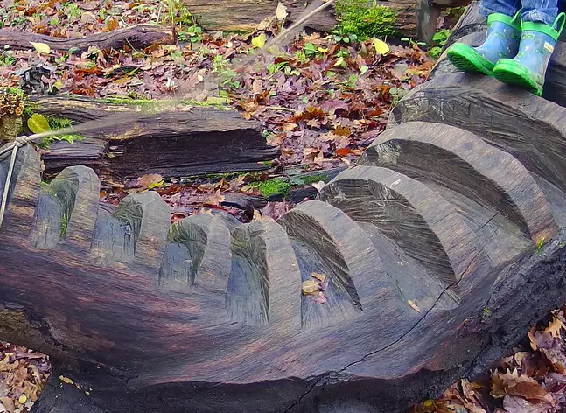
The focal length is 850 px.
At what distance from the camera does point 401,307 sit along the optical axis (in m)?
2.97

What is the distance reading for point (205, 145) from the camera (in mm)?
4346

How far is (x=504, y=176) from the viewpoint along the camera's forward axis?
3275mm

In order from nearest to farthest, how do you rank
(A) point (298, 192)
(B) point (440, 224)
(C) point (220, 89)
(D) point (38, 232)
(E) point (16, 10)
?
(D) point (38, 232) < (B) point (440, 224) < (A) point (298, 192) < (C) point (220, 89) < (E) point (16, 10)

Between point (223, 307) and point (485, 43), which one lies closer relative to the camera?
point (223, 307)

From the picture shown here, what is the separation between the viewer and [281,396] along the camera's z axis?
2.90 meters

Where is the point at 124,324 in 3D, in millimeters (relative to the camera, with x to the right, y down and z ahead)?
(-503, 371, 2687)

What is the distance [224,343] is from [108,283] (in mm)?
424

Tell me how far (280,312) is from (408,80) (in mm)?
2885

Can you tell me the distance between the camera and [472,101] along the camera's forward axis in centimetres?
355

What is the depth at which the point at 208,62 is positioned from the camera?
5503 mm

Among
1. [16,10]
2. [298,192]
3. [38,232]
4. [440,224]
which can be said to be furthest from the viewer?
[16,10]

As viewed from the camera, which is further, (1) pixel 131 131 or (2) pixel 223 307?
(1) pixel 131 131

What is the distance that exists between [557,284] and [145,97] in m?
2.36

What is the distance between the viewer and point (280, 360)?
2831 millimetres

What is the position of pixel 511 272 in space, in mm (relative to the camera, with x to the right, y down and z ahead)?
(781, 219, 3214)

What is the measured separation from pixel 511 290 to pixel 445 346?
0.35m

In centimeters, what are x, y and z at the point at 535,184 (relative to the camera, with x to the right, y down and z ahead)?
(91, -9, 333)

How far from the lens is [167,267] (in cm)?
277

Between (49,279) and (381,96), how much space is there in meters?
3.06

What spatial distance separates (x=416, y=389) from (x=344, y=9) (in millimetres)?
3338

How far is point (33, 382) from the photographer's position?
328 cm

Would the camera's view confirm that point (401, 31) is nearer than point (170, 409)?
No
